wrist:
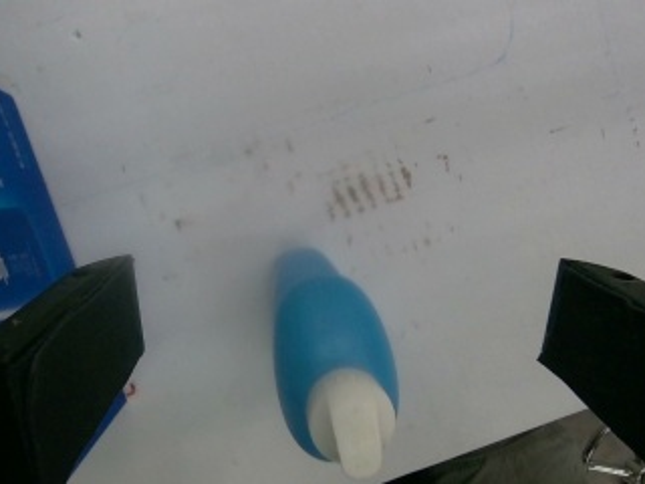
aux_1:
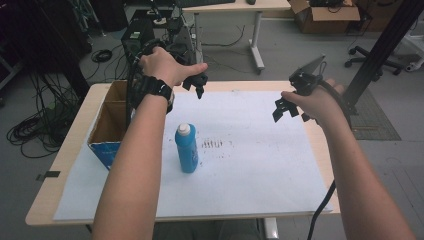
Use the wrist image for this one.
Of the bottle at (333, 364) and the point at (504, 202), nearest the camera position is the bottle at (333, 364).
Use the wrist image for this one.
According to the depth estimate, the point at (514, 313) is 0.372 metres from the camera.
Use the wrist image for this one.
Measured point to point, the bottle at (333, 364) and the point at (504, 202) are 0.249 metres apart.
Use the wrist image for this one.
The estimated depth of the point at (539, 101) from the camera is 0.359 metres.
